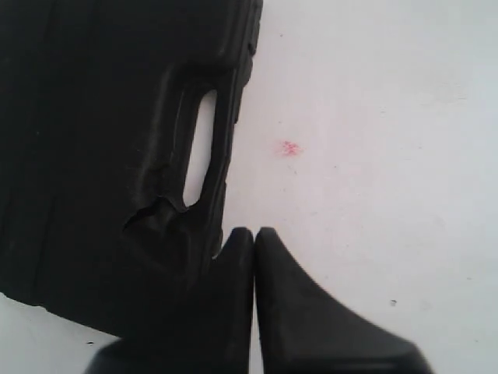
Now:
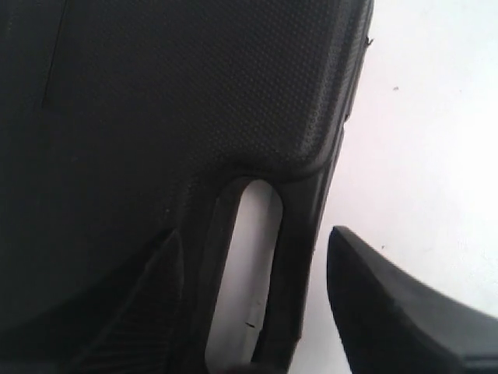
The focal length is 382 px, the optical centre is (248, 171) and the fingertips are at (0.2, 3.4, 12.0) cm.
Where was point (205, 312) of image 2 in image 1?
[180, 163]
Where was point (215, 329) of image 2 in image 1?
[186, 186]
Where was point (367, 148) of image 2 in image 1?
[270, 71]
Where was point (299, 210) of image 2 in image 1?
[225, 89]
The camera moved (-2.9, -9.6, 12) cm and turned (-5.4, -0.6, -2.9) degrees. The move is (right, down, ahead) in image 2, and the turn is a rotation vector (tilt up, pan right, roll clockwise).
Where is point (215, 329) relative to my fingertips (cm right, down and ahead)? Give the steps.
Same point in image 1: (186, 186)
Lens distortion: small
Corrected for the turn = (186, 186) rotated by (5.4, 0.6, 2.9) degrees = (190, 147)
Shift in y = 147 - 329 = -182 px
Pixels from centre = 147 - 171 = -24 px
Depth = (focal length * move down - pixels from centre * move ahead) / shift = (382 * (-9.6) - (-24) * 12) / (-182) = (-3667.2 - (-288)) / (-182) = -3379.2 / (-182) = 18.6 cm
Right of the camera = (x - centre x) * depth / focal length = (215 - 248) * 18.6 / 382 = -1.6 cm
Down from the camera = (y - centre y) * depth / focal length = (329 - 171) * 18.6 / 382 = 7.7 cm
Offset = (right, down, depth) - fingertips = (-1.6, 7.7, 18.6) - (0.2, 3.4, 12.0) = (-1.8, 4.3, 6.6) cm
If I closed now, would that point be between the fingertips? no
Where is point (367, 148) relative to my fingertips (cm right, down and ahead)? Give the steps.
Same point in image 1: (270, 71)
Lens distortion: small
Corrected for the turn = (270, 71) rotated by (5.4, 0.6, 2.9) degrees = (281, 33)
Shift in y = 33 - 148 = -115 px
Pixels from centre = 33 - 171 = -138 px
Depth = (focal length * move down - pixels from centre * move ahead) / shift = (382 * (-9.6) - (-138) * 12) / (-115) = (-3667.2 - (-1656)) / (-115) = -2011.2 / (-115) = 17.5 cm
Right of the camera = (x - centre x) * depth / focal length = (367 - 248) * 17.5 / 382 = 5.5 cm
Down from the camera = (y - centre y) * depth / focal length = (148 - 171) * 17.5 / 382 = -1.1 cm
Offset = (right, down, depth) - fingertips = (5.5, -1.1, 17.5) - (0.2, 3.4, 12.0) = (5.3, -4.5, 5.5) cm
If I closed now, would that point be between the fingertips? no
